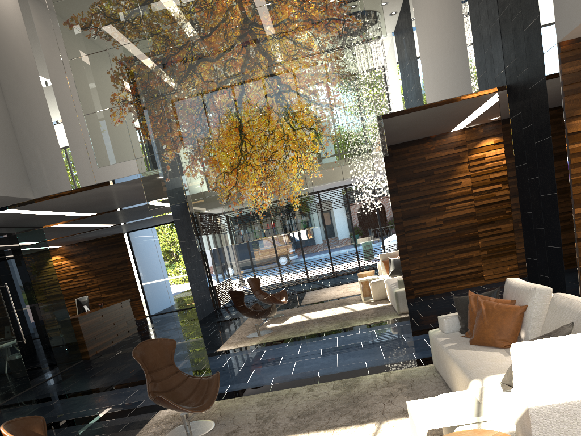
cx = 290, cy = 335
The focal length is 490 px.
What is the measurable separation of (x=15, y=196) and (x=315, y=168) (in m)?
3.85

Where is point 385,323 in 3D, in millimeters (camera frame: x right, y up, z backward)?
(1264, 163, -6505)

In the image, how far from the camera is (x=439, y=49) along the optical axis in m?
5.74

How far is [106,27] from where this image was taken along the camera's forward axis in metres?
5.17

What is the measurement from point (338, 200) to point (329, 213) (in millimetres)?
190

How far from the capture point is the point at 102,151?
5454mm

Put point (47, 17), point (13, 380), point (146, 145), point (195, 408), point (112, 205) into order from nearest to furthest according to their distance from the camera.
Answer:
point (195, 408) → point (146, 145) → point (47, 17) → point (13, 380) → point (112, 205)

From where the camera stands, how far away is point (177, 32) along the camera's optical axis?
16.8 ft

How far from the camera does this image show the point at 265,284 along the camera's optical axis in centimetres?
654

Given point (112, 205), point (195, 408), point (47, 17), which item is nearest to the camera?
point (195, 408)

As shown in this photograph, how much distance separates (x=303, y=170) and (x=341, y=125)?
60 centimetres

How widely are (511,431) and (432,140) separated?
7421 millimetres

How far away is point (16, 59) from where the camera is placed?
20.4 feet

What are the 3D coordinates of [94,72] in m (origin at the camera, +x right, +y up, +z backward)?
(-2.11, 2.84, -5.28)

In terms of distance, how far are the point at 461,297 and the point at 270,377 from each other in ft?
8.26

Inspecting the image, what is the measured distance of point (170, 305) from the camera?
16209mm

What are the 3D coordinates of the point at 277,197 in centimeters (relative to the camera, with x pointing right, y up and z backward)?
(-15, 152, -539)

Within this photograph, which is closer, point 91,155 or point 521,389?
point 521,389

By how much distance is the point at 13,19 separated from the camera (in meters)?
6.10

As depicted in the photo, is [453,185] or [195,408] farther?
[453,185]

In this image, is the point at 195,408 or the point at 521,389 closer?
the point at 521,389

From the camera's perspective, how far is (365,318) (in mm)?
6515

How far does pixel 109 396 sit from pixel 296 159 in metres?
4.05
